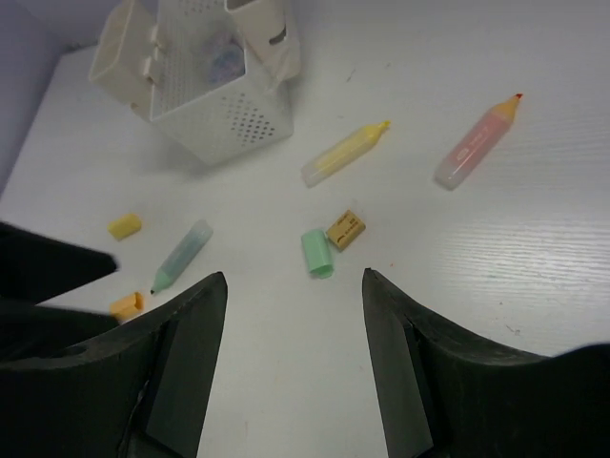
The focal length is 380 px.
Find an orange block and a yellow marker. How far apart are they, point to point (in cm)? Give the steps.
Orange block: pixel (346, 230), depth ≈ 35.3 cm
Yellow marker: pixel (345, 153), depth ≈ 38.4 cm
Gap across the image ≈ 7.9 cm
Depth gap = 38.4 - 35.3 = 3.1 cm
Distance = sqrt(gap across the image^2 + depth gap^2) = sqrt(7.9^2 + 3.1^2) = 8.5 cm
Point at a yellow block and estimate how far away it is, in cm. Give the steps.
Position in the image: (124, 226)
Opposite edges: (111, 233), (139, 219)
Size in pixels = sqrt((139 - 111)^2 + (233 - 219)^2) = 31 px
Actual size ≈ 4.0 cm
Distance from the camera = focal length * actual size / size in pixels = 380 * 4.0 / 31 = 49.0 cm
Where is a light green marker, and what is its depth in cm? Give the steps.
Position in the image: (181, 256)
Opposite edges: (151, 293), (207, 225)
Size in pixels = sqrt((207 - 151)^2 + (293 - 225)^2) = 88 px
Actual size ≈ 10.2 cm
Distance from the camera = focal length * actual size / size in pixels = 380 * 10.2 / 88 = 44.0 cm
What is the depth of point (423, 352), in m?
0.07
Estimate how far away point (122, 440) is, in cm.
6.8
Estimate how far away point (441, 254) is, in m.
0.32
